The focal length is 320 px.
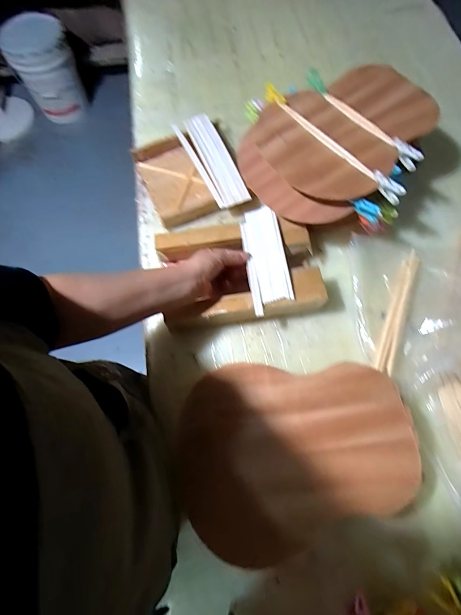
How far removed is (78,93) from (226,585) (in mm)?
2119

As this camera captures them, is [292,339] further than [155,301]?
Yes

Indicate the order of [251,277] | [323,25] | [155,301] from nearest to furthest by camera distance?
[155,301]
[251,277]
[323,25]

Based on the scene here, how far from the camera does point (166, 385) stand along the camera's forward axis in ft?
1.800

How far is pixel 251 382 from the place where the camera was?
0.469 meters

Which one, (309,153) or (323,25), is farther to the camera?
(323,25)

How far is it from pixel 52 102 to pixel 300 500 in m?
2.256

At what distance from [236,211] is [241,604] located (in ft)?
2.064

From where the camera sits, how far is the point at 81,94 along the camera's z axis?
169.9cm

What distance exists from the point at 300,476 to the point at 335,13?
1037mm

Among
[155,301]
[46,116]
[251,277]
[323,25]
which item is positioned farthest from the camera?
[46,116]

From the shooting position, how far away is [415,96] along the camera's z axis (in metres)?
0.561

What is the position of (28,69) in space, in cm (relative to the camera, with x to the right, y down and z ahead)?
(-107.5, -126.6, 168.9)

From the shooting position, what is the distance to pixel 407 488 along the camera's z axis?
1.373ft

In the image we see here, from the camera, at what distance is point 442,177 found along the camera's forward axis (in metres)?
0.667

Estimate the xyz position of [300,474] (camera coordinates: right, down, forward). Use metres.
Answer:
(0.094, 0.225, 0.428)

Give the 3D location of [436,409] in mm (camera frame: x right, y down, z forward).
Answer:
(327, 163, 505)

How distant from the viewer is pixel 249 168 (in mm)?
588

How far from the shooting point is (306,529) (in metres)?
0.404

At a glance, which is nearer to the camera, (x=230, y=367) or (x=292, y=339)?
(x=230, y=367)

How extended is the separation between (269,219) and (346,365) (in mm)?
280

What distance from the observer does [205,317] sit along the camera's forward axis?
514mm

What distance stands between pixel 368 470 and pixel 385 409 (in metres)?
0.085
